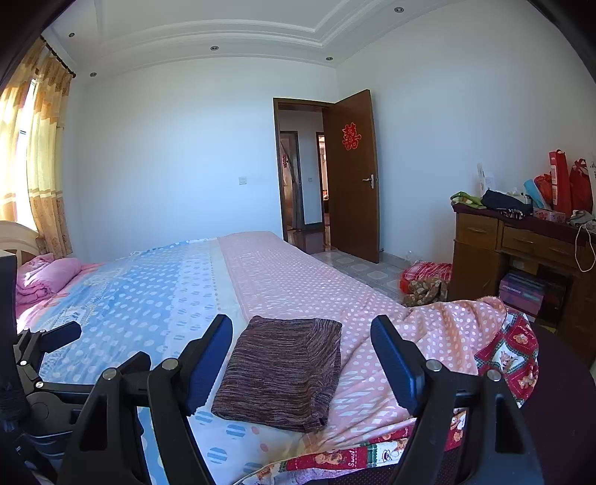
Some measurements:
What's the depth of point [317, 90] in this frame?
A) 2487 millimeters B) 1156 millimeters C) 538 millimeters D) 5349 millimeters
A
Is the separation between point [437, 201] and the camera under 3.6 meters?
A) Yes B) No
A
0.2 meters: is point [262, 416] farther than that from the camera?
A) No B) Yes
B
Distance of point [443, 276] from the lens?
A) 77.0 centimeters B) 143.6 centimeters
B
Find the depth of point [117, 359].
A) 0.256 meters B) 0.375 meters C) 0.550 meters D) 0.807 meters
B
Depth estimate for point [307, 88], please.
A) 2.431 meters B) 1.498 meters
A
